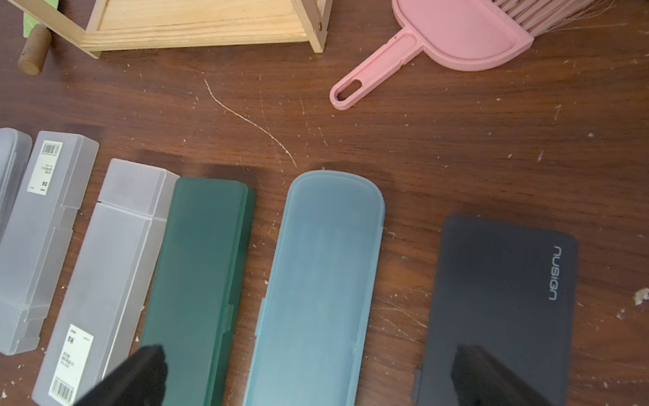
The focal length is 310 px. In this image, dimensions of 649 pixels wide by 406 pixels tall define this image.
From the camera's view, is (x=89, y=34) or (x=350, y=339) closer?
(x=350, y=339)

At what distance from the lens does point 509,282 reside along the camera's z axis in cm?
19.4

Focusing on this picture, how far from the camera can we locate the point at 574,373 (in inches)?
7.77

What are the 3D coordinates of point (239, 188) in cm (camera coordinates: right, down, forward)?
(-7.1, -1.2, 25.4)

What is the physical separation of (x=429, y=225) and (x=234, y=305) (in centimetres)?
15.9

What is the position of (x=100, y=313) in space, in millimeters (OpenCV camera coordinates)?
(-200, 92, 265)

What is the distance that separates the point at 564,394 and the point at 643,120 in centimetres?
16.3

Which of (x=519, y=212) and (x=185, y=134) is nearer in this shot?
(x=519, y=212)

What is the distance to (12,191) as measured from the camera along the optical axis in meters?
0.362

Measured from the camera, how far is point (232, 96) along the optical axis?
0.301 meters

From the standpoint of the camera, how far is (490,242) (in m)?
0.200

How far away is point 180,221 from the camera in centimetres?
26.1

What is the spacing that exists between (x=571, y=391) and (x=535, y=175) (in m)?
0.119

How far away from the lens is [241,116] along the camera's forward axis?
0.294m

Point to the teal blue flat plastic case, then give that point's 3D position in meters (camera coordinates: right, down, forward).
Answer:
(319, 282), at (-0.004, 0.053, 0.229)

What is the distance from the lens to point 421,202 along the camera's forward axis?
23.7 cm

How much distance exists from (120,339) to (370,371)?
0.214 meters

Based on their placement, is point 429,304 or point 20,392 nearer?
point 429,304
